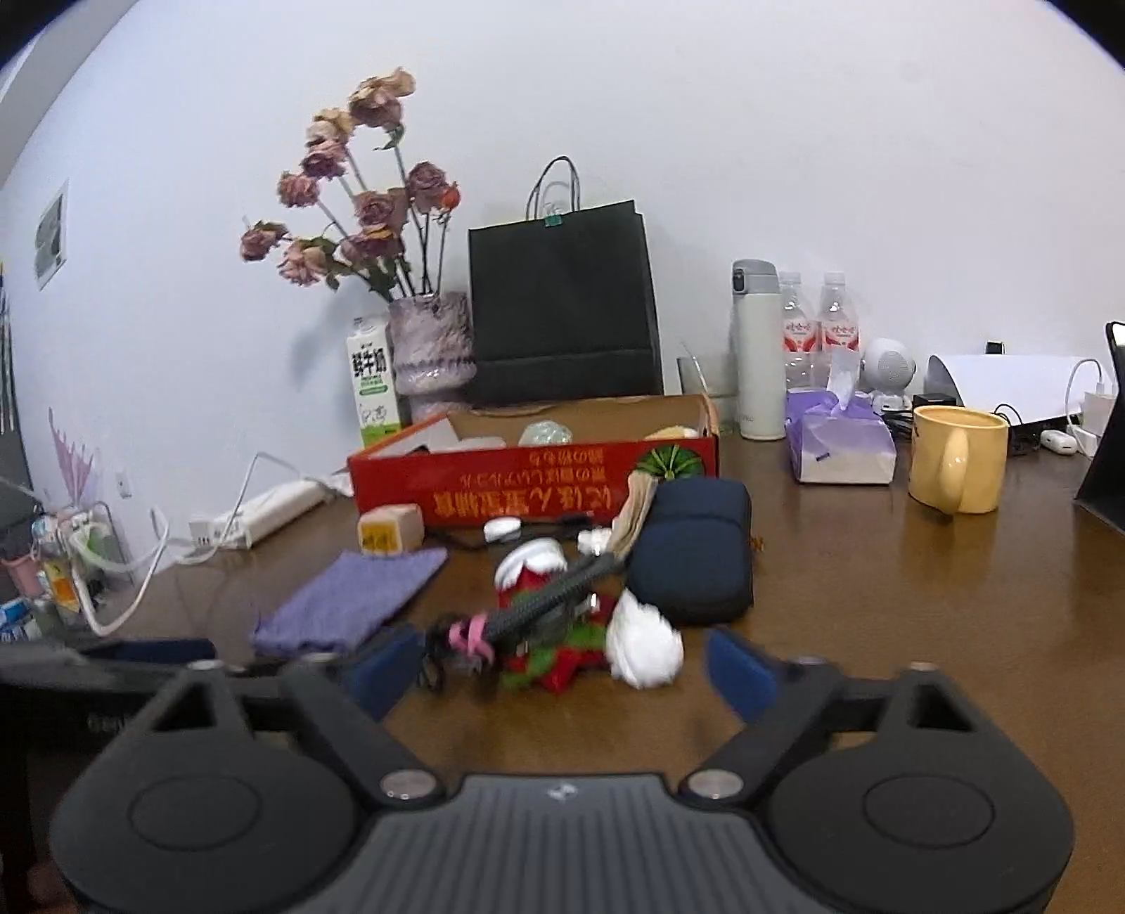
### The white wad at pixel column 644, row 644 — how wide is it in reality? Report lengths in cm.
about 3.9 cm

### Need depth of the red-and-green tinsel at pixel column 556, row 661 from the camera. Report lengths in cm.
about 23.5 cm

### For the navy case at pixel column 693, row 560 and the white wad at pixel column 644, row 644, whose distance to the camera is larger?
the navy case

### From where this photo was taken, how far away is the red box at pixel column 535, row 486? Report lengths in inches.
about 16.6 in

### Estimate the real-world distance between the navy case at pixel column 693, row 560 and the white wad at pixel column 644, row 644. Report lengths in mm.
about 72 mm

